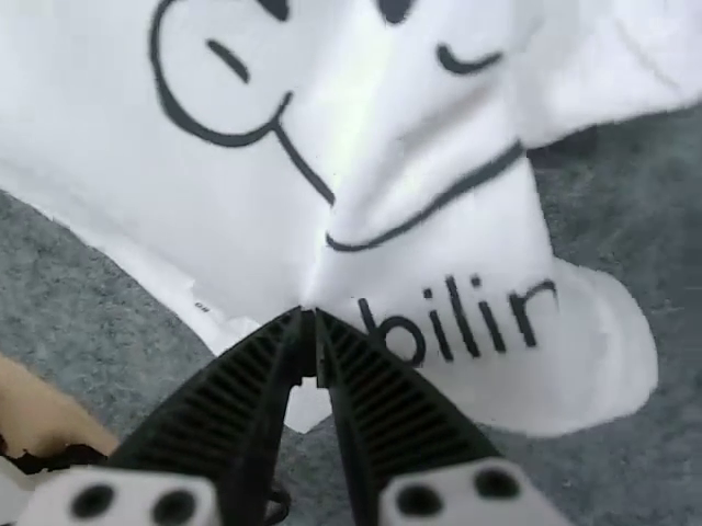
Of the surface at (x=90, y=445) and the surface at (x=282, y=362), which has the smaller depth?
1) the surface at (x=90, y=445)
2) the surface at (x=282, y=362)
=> 2)
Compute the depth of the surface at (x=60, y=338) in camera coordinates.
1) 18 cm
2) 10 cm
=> 1)
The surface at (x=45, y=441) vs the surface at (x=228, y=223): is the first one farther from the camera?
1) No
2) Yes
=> 2)
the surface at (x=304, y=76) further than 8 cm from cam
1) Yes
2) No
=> 1)
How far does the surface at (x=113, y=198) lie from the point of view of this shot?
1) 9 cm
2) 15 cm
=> 2)
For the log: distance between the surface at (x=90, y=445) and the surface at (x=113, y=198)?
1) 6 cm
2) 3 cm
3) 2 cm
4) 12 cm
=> 4)
